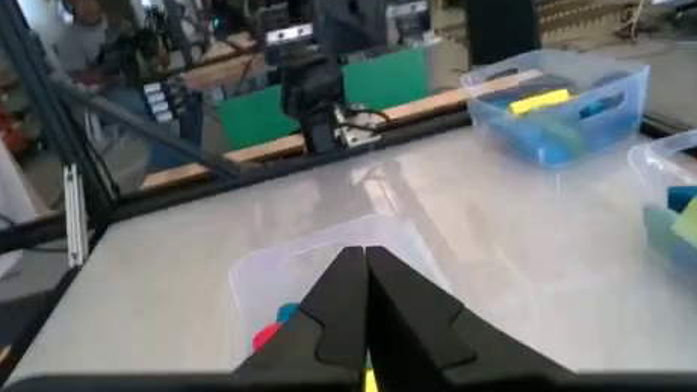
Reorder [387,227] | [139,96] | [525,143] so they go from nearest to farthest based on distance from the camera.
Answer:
[387,227] < [525,143] < [139,96]

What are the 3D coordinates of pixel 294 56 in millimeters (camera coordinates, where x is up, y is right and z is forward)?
(143, -57, 503)

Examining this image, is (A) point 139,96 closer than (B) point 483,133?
No

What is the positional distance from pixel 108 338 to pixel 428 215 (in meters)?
0.353

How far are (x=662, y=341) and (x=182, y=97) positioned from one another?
167.2 centimetres

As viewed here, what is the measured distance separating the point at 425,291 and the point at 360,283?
0.011 meters

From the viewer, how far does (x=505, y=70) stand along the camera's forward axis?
0.706 m

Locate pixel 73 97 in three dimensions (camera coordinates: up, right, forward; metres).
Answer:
(0.133, -0.371, 0.634)

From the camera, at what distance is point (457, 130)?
0.735m

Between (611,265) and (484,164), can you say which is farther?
(484,164)

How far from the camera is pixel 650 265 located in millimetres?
405

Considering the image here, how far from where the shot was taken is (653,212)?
0.402 meters

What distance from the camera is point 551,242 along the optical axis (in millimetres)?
458

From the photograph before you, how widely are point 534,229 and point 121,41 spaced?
5.168ft

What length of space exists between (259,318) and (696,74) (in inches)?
124.25

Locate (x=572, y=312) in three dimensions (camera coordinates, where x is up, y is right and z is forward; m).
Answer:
(-0.087, 0.166, 0.380)

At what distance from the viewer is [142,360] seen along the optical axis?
43.1cm

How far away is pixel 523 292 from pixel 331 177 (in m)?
0.341

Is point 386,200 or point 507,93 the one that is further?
point 507,93

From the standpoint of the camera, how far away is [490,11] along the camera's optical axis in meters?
3.488

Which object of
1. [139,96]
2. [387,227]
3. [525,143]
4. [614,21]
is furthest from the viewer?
[614,21]

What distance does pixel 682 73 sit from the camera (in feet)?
9.337

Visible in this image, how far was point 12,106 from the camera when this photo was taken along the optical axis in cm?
265.2
